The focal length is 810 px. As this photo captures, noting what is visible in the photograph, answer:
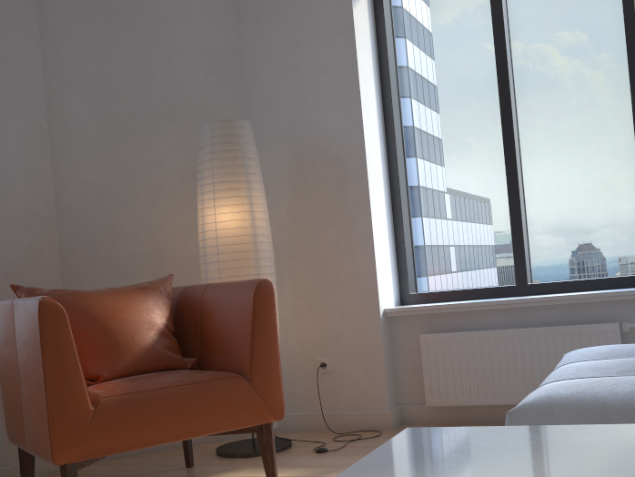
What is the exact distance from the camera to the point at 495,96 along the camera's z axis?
4.25m

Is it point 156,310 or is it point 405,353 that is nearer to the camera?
point 156,310

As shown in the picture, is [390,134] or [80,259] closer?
[80,259]

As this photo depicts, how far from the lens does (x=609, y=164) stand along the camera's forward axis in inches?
158

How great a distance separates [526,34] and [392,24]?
73cm

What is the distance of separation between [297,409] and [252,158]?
1.32m

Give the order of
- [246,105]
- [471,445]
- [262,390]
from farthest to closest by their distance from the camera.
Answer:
1. [246,105]
2. [262,390]
3. [471,445]

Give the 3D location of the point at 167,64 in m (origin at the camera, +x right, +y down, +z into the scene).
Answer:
(-0.76, -0.88, 4.18)

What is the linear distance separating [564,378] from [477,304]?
157 centimetres

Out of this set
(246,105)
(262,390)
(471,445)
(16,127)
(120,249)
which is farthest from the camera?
(246,105)

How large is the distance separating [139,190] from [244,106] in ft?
2.37

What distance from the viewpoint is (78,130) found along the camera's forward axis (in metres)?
3.99

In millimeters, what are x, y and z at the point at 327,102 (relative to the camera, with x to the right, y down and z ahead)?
(49, -686, 4123)

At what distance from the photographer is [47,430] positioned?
2.54 meters

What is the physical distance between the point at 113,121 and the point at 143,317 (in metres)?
1.34

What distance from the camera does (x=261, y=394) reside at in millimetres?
2954

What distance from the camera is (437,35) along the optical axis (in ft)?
14.4

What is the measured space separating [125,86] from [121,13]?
37 cm

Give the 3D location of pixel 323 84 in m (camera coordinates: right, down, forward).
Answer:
(0.03, -0.78, 4.13)

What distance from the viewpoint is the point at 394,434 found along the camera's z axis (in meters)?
3.83

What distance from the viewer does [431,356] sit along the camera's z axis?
392 cm

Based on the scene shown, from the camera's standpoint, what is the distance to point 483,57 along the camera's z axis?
14.0 ft

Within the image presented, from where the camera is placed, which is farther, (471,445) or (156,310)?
(156,310)
